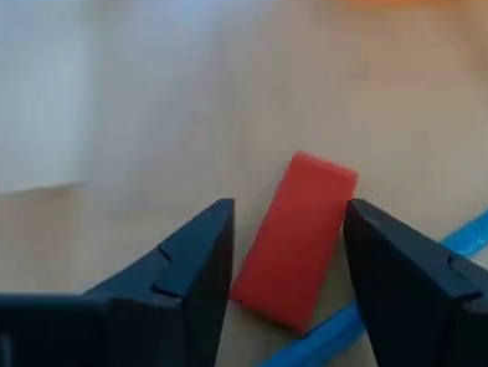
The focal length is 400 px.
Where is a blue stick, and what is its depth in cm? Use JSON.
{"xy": [333, 336], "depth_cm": 9.1}
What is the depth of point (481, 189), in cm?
11.2
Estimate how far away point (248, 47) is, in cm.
14.0
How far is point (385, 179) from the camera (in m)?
0.11
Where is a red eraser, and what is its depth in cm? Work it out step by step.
Location: (278, 283)
Edge pixels: (267, 316), (326, 161)
Size in the image = √((326 - 267)² + (316 - 161)²) = 166 px
Physical size ≈ 4.3 cm
Depth = focal length × physical size / size in the image = 400 × 4.3 / 166 = 10.4 cm
